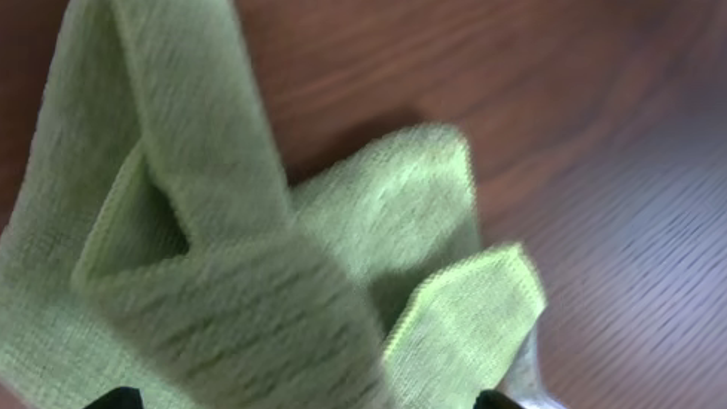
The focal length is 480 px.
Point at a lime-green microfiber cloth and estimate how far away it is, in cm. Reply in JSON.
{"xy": [307, 316], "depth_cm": 11.2}
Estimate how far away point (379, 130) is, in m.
0.198
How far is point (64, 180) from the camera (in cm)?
14.2
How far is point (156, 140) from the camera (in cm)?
11.6
